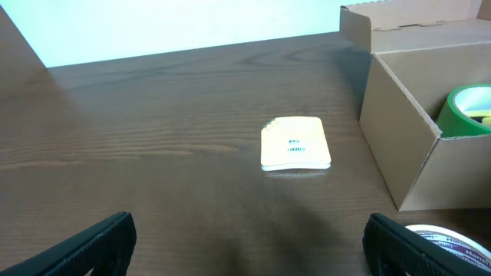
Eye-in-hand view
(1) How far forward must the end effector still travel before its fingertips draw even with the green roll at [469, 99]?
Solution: 20.3 cm.
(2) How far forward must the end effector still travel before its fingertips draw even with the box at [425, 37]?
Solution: 25.9 cm.
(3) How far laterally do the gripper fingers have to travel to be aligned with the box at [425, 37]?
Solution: Right by 22.0 cm.
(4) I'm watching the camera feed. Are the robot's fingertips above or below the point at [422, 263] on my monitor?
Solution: Above.
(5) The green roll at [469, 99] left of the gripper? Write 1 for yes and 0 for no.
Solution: 0
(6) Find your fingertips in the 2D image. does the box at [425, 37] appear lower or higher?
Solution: Higher.
